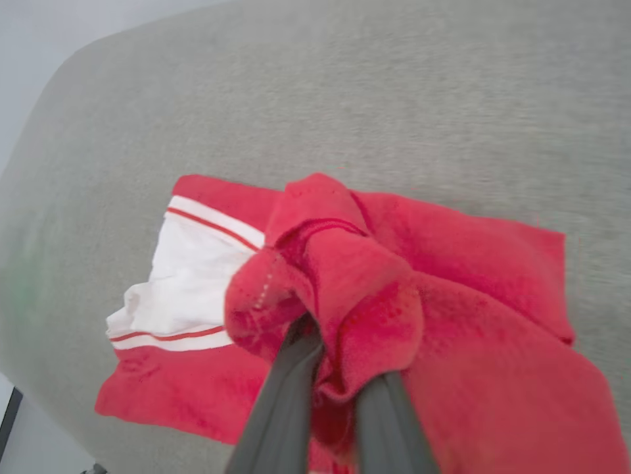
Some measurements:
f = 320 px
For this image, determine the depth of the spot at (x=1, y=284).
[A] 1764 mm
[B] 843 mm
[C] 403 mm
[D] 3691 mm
C

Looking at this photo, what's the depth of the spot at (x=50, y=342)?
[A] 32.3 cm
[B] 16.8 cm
A

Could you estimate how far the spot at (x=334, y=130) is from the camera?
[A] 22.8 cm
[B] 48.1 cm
A

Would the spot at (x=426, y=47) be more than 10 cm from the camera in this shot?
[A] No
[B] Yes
B

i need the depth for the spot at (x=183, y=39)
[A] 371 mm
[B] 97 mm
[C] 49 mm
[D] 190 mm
A

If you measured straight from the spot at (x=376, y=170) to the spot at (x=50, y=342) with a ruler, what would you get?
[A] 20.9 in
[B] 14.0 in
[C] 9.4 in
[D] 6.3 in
B

